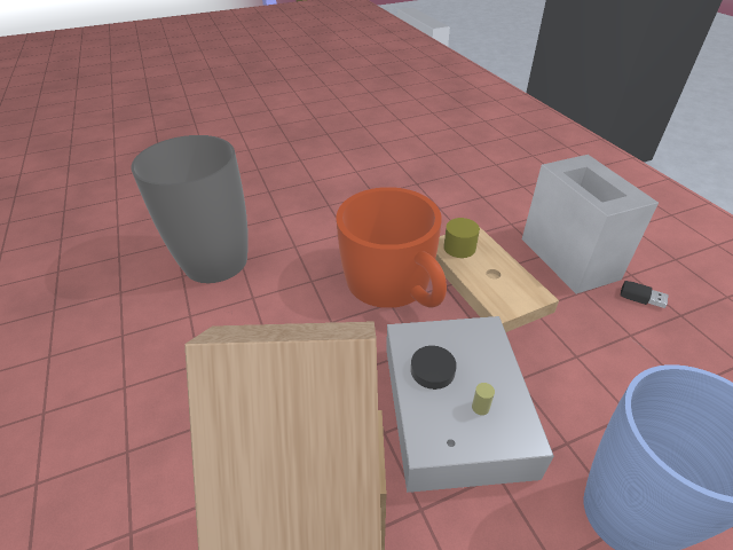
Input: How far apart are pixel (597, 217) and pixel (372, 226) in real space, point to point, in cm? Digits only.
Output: 16.8
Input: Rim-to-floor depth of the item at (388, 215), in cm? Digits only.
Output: 5.5
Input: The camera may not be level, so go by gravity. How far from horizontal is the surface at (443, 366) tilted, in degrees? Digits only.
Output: 0
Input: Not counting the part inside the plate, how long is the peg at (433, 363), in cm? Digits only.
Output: 0.7
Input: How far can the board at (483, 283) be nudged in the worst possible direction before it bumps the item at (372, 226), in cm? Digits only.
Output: 0.7
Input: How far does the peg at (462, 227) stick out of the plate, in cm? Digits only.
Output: 2.1
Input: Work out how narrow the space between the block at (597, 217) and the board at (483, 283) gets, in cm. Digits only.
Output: 2.8
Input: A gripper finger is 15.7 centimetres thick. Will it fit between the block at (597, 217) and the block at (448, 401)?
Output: No.
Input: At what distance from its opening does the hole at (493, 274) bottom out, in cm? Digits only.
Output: 0.4
